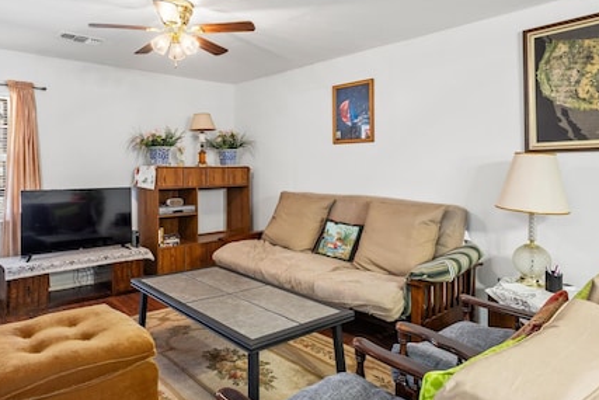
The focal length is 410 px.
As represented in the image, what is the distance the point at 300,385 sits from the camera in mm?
2597

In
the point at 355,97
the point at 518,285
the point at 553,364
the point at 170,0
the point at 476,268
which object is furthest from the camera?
the point at 355,97

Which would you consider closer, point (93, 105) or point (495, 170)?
point (495, 170)

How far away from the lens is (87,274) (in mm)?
4277

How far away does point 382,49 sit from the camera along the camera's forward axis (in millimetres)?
3889

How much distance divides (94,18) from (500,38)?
3067 millimetres

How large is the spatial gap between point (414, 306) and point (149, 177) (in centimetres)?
292

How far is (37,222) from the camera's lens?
363cm

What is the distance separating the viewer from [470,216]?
3485mm

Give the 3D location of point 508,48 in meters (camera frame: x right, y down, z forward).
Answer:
(1.53, -1.14, 3.15)

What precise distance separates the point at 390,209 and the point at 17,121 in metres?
3.56

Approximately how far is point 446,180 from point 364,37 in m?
1.41

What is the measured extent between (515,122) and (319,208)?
1.86 meters

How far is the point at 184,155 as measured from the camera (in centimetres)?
508

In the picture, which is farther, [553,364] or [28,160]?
[28,160]

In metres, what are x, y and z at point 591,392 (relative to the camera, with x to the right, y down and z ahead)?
(0.48, 0.32, 0.78)

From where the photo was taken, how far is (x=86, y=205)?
393 centimetres

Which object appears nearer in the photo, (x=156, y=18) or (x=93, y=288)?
(x=156, y=18)

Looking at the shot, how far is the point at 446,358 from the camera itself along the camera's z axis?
194 centimetres

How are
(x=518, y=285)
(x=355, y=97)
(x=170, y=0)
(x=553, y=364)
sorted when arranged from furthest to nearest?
1. (x=355, y=97)
2. (x=518, y=285)
3. (x=170, y=0)
4. (x=553, y=364)

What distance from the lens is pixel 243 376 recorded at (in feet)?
8.63

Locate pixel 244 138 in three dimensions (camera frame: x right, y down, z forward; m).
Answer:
(-0.74, -0.83, 5.35)

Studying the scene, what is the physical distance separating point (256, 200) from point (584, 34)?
3586mm
